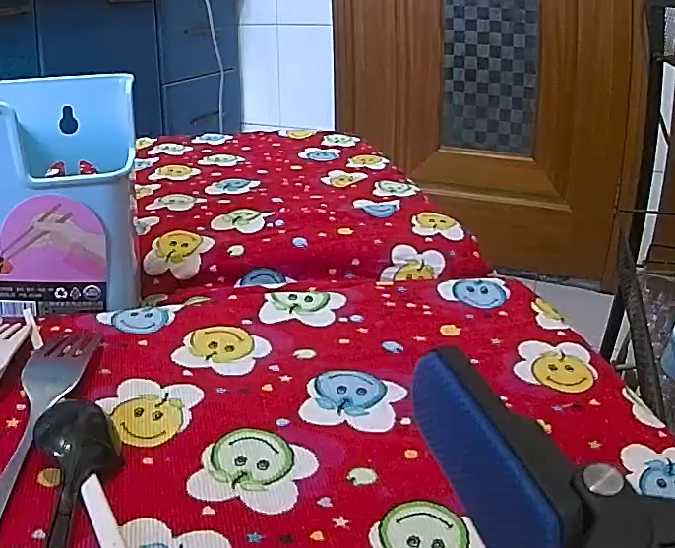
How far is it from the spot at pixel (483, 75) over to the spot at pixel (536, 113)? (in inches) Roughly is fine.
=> About 7 in.
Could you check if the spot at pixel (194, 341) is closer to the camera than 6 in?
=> no
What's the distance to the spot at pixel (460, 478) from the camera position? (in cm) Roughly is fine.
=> The camera is 10 cm from the spot at pixel (460, 478).
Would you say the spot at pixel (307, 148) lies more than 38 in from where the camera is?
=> no
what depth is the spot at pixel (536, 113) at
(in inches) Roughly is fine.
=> Approximately 57 in.
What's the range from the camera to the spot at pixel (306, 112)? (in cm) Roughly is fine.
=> Estimated at 165 cm.
